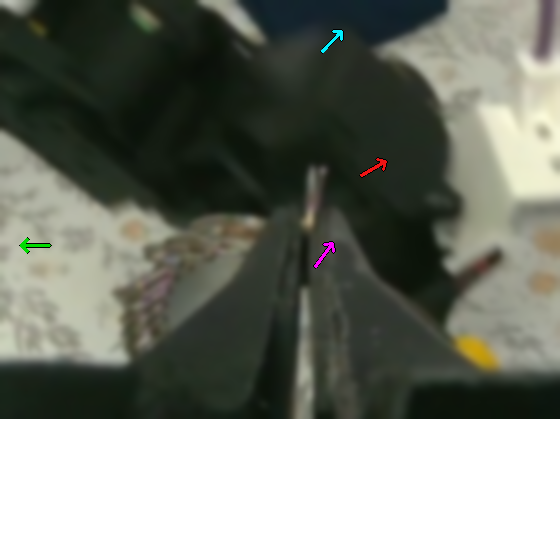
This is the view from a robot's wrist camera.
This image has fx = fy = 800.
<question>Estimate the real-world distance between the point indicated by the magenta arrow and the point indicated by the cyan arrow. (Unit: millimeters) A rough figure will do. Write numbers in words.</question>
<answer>One hundred sixty-eight millimetres.</answer>
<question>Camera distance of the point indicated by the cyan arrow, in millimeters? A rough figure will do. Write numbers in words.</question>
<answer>Two hundred seventy-six millimetres.</answer>
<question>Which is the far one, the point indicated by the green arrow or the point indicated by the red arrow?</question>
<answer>The point indicated by the green arrow.</answer>
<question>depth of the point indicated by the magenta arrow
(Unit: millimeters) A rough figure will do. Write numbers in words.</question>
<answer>One hundred twenty-three millimetres.</answer>
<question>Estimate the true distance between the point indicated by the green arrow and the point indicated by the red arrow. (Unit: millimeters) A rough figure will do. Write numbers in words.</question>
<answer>Three hundred ninety-nine millimetres.</answer>
